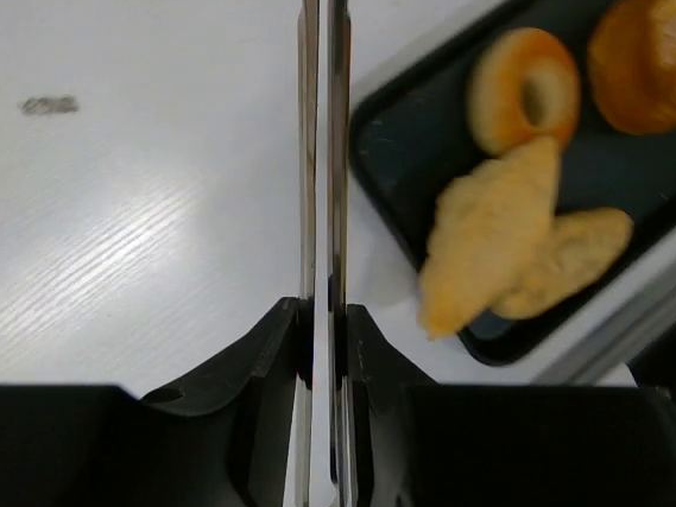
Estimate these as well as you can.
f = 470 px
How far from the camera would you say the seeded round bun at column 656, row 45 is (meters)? 0.316 meters
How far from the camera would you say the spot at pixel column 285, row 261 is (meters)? 0.337 meters
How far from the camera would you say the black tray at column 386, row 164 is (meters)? 0.346 meters
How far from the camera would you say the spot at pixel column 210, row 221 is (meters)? 0.320 meters
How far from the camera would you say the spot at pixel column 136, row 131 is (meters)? 0.300 meters
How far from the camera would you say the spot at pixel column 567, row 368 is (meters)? 0.419 meters
